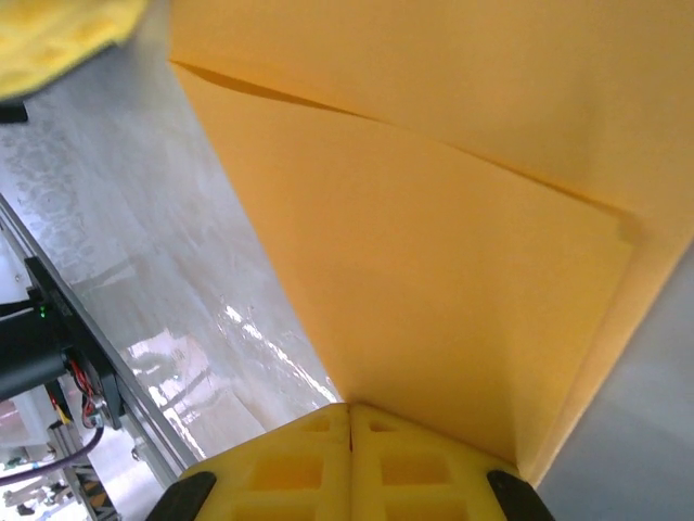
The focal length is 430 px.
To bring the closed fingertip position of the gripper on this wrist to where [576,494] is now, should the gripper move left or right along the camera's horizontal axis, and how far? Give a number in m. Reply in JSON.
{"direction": "right", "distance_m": 0.032}

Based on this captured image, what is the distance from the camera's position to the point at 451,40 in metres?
0.049

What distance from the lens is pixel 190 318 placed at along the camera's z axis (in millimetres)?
150

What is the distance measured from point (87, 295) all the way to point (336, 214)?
0.269 m

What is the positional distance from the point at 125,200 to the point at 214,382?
0.076m

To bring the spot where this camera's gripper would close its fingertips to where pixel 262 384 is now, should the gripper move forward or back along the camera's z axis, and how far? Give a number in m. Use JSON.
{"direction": "forward", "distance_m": 0.031}

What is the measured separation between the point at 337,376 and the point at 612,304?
0.057m

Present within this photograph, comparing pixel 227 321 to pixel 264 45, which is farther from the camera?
pixel 227 321

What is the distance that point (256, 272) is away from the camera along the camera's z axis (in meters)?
0.105

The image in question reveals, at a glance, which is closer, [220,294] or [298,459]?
[298,459]

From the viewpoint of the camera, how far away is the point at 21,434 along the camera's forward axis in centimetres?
68.7

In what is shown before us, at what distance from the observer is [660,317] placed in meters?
0.045

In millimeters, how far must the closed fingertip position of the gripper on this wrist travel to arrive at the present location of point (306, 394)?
18

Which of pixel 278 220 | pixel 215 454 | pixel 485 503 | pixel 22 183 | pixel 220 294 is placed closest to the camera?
pixel 485 503

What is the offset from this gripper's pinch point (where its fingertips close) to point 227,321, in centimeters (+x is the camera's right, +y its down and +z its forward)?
(-3.7, -1.8, 3.4)

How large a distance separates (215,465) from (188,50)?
8.5cm

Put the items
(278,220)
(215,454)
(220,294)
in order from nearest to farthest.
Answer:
(278,220) → (220,294) → (215,454)

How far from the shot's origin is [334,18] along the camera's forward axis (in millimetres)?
61

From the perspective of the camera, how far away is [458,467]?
6.5cm

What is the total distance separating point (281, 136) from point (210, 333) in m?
0.085

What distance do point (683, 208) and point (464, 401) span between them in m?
0.041

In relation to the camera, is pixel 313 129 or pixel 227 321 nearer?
pixel 313 129

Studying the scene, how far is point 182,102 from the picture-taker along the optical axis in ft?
0.340

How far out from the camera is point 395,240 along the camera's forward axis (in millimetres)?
66

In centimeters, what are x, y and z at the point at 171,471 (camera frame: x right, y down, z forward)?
(-11.3, 13.3, 27.2)

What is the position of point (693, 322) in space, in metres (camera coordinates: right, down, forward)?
(0.036, 0.006, 0.043)

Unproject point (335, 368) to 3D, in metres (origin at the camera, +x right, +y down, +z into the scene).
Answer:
(-0.002, 0.022, 0.091)
